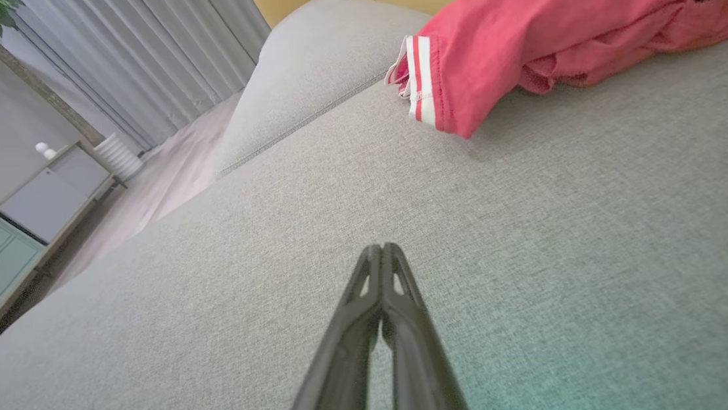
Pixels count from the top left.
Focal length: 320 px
Looking through the camera, point (258, 291) is about 20.8 cm away.
By my estimate, point (161, 378) is 19.6 cm from the camera.
The camera depth at point (600, 228) is 13.6 cm.
Point (571, 3) sits deeper in the scene than point (625, 392), by 7.8 cm.
The camera is separated from point (661, 237) by 12.2 cm.
A string stretched from point (625, 392) to point (571, 3) would measure 19.0 cm.
